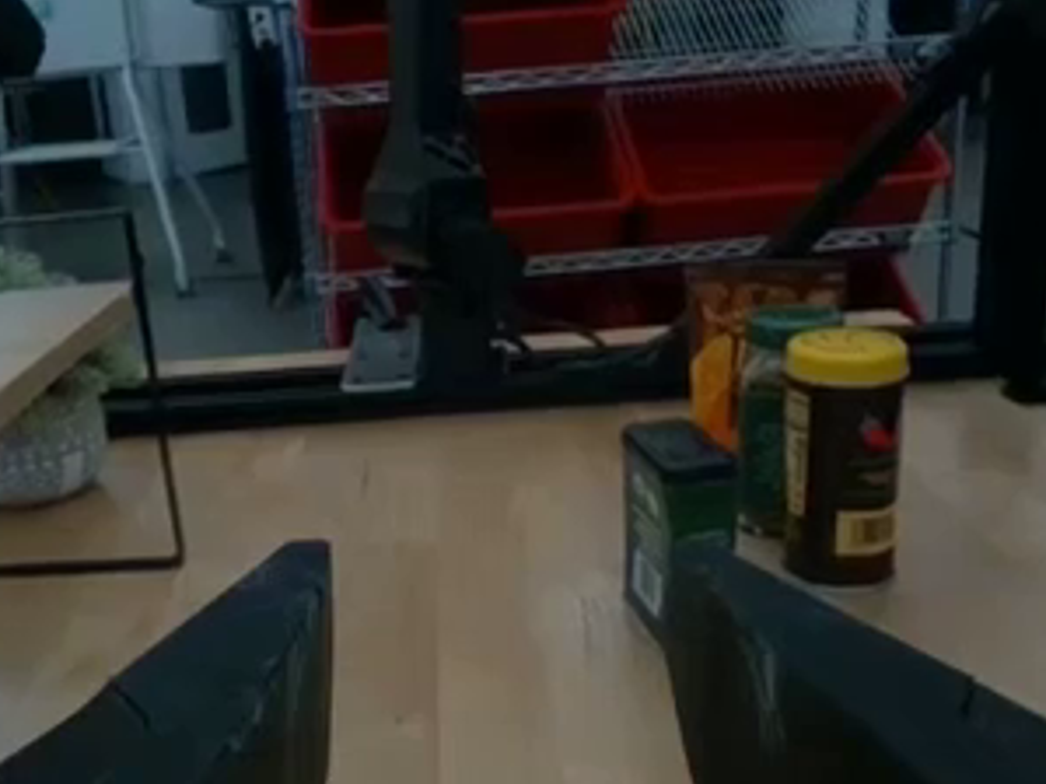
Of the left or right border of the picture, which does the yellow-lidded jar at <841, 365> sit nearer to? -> Right.
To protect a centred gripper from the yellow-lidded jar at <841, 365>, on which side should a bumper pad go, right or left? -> Right.
